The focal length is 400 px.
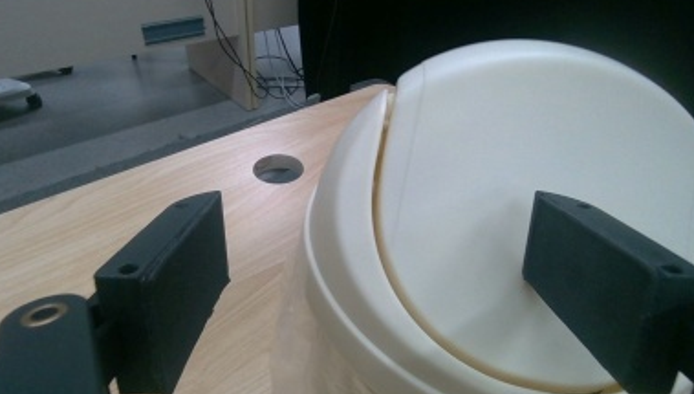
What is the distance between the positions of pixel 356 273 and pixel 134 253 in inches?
2.21

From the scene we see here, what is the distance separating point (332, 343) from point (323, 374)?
0.018 metres

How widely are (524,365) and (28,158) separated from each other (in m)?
1.677

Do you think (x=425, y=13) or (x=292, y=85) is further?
(x=292, y=85)

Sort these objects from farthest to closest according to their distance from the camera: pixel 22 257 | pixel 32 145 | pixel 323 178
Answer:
pixel 32 145
pixel 22 257
pixel 323 178

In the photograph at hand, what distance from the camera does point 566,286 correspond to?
0.081m

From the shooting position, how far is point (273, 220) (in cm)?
33.6

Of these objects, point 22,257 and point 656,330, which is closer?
point 656,330

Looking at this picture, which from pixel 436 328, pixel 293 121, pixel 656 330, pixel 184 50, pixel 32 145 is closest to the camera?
pixel 656 330

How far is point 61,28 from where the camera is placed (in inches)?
43.57

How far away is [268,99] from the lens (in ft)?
5.829

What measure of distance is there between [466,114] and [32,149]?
170.3cm

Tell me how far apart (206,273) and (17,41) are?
1.385 meters

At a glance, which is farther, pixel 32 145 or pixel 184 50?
pixel 184 50

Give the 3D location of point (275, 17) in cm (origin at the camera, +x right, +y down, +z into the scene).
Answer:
(-28.3, -70.9, 154.8)

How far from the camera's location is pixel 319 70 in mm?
1416

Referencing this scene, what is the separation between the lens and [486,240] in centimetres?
10.3

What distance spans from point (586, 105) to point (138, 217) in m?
0.325

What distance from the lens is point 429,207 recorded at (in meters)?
0.110

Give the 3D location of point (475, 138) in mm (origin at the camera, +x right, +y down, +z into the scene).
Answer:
(36, -17, 114)

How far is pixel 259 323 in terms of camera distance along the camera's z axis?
0.261 m

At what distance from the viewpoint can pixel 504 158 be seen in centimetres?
11.3

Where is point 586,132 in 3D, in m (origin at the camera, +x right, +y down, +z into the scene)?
(0.068, -0.018, 0.114)
